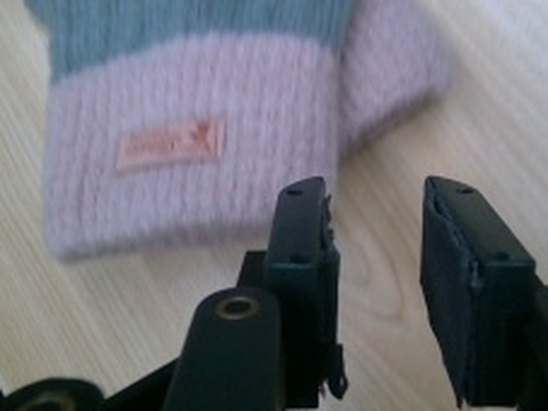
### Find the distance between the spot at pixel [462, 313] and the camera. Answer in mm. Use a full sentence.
The z-distance from the camera to the spot at pixel [462, 313] is 74 mm.

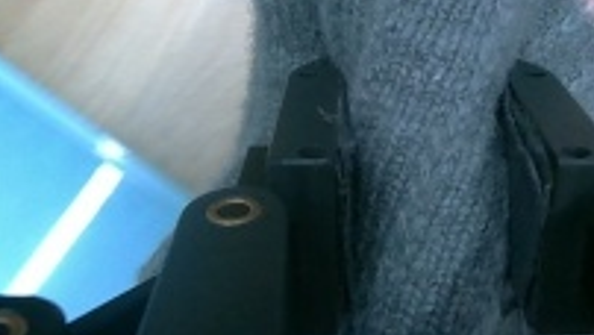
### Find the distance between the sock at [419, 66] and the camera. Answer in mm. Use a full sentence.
The z-distance from the camera to the sock at [419, 66] is 96 mm.

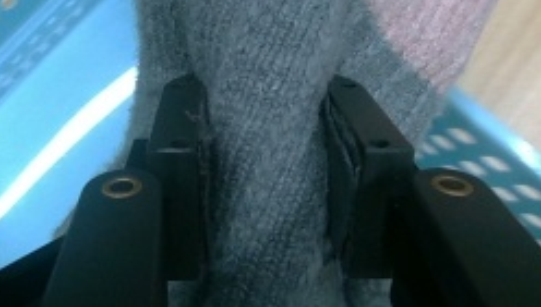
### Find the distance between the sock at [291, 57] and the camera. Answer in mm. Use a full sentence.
The z-distance from the camera to the sock at [291, 57] is 99 mm.

